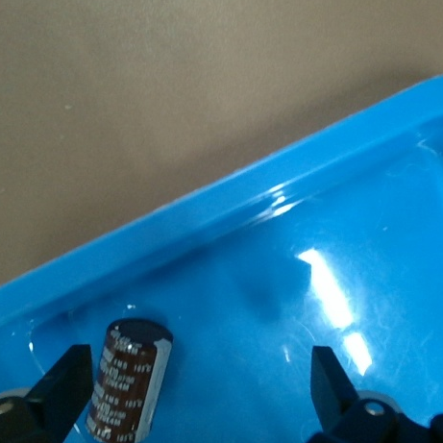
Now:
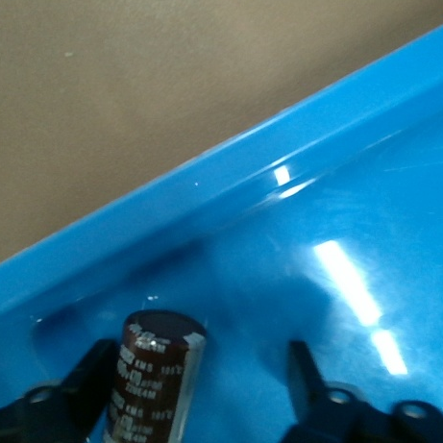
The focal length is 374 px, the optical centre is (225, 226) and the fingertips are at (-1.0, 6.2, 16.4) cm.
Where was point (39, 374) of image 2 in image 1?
[36, 368]
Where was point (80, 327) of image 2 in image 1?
[70, 330]
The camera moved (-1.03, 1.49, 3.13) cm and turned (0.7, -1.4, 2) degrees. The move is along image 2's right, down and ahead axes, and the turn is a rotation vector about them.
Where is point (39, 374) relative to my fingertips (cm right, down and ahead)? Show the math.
Match in image 1: (36, 368)
Lens distortion: small, but the shift is too small to rely on once the turn is undone
Depth ≈ 14.5 cm
Right of the camera = (x - centre x) · depth / focal length = (39 - 225) · 14.5 / 374 = -7.2 cm
Down from the camera = (y - centre y) · depth / focal length = (374 - 226) · 14.5 / 374 = 5.7 cm
From the fingertips = (right, down, depth) - fingertips = (-7.2, 5.7, 14.5) - (-1.0, 6.2, 16.4) = (-6.2, -0.5, -1.9) cm
Would the fingertips close on that exact spot? no
